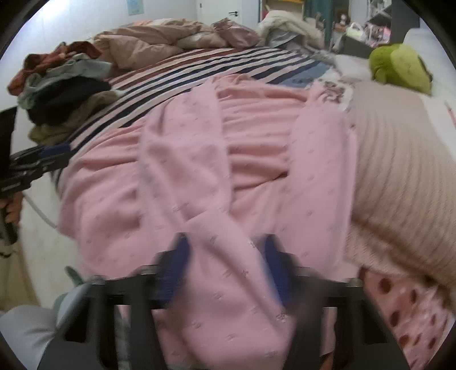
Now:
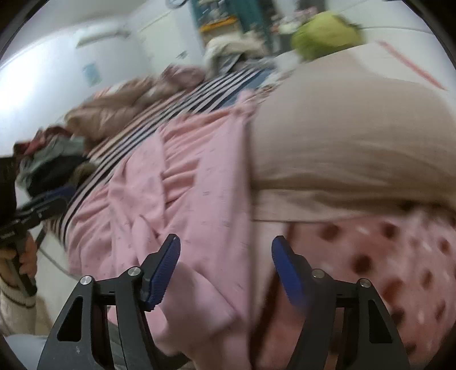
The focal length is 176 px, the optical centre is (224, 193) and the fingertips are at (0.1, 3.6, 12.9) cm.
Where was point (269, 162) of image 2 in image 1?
[372, 203]
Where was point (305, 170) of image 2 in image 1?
[396, 228]
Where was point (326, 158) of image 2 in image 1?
[415, 227]
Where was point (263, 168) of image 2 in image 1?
[363, 204]
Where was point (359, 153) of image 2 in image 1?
[434, 235]
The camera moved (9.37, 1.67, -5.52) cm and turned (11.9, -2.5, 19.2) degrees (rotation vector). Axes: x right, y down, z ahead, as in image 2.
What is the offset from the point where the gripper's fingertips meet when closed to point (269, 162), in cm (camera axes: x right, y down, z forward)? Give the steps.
In image 1: (372, 203)
Lens distortion: too large to triangulate
Depth ≈ 16.9 cm
Right of the camera = (x - centre x) * depth / focal length = (269 - 224) * 16.9 / 176 = 4.3 cm
Down from the camera = (y - centre y) * depth / focal length = (162 - 193) * 16.9 / 176 = -3.0 cm
From the fingertips = (right, down, depth) - fingertips = (4.3, -3.0, 16.9) - (0.1, 3.6, 12.9) = (4.2, -6.6, 4.0) cm
Is that point where the fingertips would close? no
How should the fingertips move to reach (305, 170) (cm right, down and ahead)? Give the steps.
In image 1: (396, 228)
Lens distortion: too large to triangulate
Depth ≈ 14.7 cm
Right of the camera ≈ 7.3 cm
Down from the camera ≈ -2.0 cm
From the fingertips = (right, down, depth) - fingertips = (7.3, -2.0, 14.7) - (0.1, 3.6, 12.9) = (7.2, -5.6, 1.8) cm
Is that point where the fingertips would close? no
